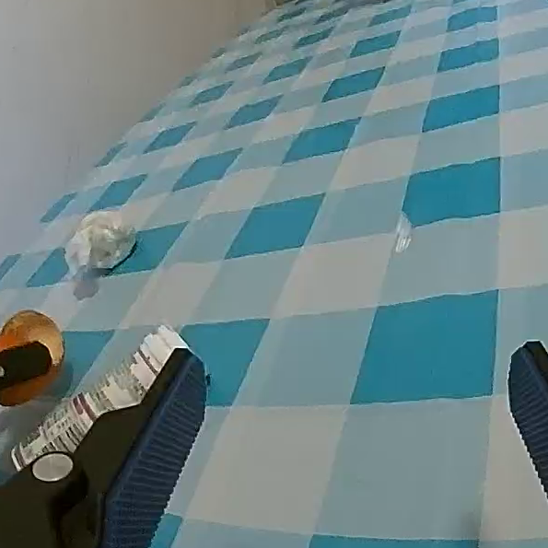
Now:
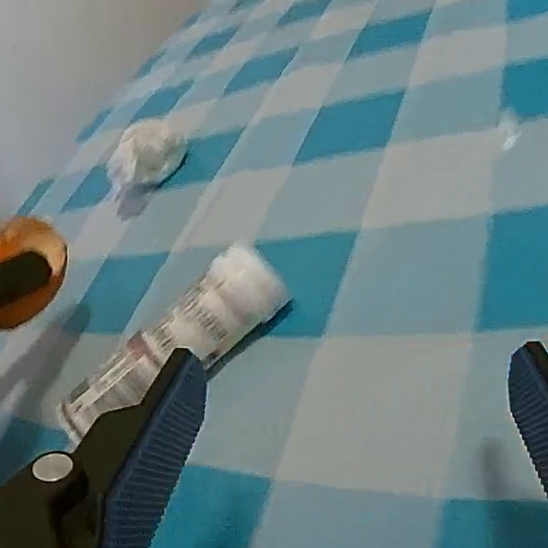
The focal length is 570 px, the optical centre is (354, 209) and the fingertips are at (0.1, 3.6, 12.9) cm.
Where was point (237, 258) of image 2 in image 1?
[165, 336]
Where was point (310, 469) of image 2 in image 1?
[217, 511]
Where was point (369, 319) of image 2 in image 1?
[273, 391]
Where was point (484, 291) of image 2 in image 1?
[361, 372]
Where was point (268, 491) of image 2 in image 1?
[179, 527]
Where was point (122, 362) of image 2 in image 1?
[66, 416]
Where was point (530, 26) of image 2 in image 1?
[441, 135]
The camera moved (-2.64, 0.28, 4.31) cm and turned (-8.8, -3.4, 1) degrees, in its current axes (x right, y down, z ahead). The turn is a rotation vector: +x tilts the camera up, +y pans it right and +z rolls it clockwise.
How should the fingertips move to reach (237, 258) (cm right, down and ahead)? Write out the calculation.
Match in image 1: (165, 336)
Lens distortion: too large to triangulate
Depth by eye ≈ 21.1 cm
Right of the camera = (x − centre x) × depth / focal length = (237 − 354) × 21.1 / 570 = -4.3 cm
Down from the camera = (y − centre y) × depth / focal length = (258 − 209) × 21.1 / 570 = 1.8 cm
Offset = (right, down, depth) − fingertips = (-4.3, 1.8, 21.1) − (0.1, 3.6, 12.9) = (-4.4, -1.8, 8.2) cm
Between the fingers? no
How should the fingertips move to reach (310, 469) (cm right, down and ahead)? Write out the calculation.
Match in image 1: (217, 511)
Lens distortion: too large to triangulate
Depth by eye ≈ 16.6 cm
Right of the camera ≈ -1.4 cm
Down from the camera ≈ 8.2 cm
Offset = (right, down, depth) − fingertips = (-1.4, 8.2, 16.6) − (0.1, 3.6, 12.9) = (-1.5, 4.6, 3.7) cm
Between the fingers? no
